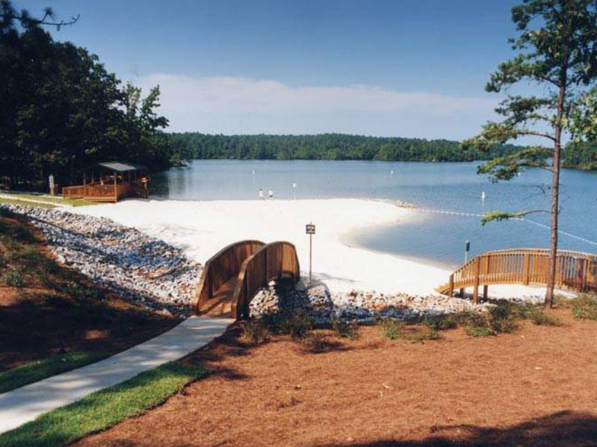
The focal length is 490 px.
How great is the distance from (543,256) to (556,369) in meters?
10.5

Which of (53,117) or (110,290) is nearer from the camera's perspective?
(110,290)

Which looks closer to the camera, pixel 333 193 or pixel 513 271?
pixel 513 271

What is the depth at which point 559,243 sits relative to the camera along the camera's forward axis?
37579 mm

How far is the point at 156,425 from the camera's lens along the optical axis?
5.82 meters

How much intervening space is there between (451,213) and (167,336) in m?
47.0

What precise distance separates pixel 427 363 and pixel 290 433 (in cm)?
372

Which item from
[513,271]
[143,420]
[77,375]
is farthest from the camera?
[513,271]

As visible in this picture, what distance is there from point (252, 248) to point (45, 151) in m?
35.6

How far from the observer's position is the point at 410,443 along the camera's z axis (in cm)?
527

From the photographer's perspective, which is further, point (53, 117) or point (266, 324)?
point (53, 117)

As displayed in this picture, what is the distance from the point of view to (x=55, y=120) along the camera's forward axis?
4517 cm

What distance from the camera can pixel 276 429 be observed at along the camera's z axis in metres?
5.79

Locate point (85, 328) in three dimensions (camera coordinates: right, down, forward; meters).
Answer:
(-4.57, 2.25, 10.41)

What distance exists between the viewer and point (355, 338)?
10.3 metres

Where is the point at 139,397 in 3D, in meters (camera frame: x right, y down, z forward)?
(-2.13, 2.34, 6.51)

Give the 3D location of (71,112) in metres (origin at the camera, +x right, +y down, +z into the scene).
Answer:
(-22.08, -10.80, 47.29)

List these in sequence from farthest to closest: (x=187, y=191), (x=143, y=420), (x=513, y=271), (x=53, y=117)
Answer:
(x=187, y=191) > (x=53, y=117) > (x=513, y=271) > (x=143, y=420)

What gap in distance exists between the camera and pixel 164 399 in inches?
257

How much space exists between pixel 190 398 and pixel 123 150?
48.6 metres

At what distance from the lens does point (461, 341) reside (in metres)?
10.2

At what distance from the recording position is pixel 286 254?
18.4m

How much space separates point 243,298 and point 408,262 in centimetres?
1771
